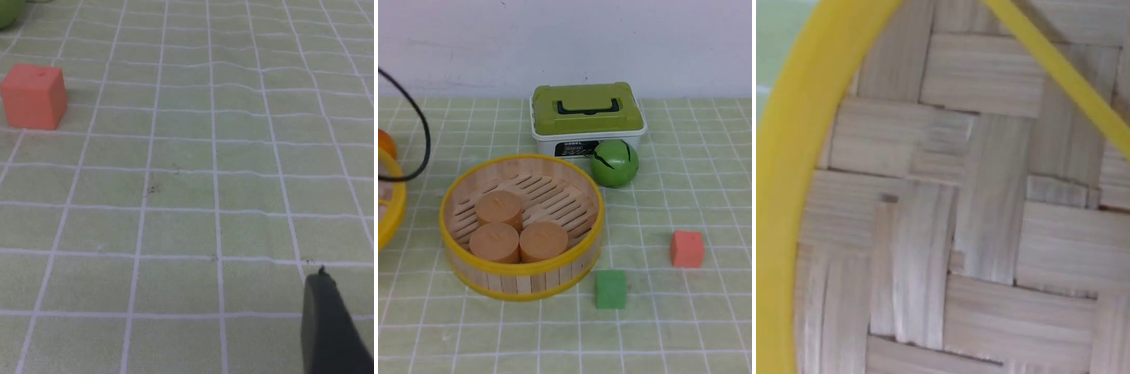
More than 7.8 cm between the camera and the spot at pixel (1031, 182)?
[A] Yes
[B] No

A

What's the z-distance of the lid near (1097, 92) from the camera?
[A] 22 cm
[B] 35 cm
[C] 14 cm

C

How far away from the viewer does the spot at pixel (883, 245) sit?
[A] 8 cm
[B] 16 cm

B

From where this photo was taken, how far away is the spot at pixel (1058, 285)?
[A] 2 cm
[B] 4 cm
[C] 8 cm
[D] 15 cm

D

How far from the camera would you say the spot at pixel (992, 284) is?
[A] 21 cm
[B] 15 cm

B

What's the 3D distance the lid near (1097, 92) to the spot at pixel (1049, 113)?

1 cm

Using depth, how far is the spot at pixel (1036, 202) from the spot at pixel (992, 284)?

2 cm

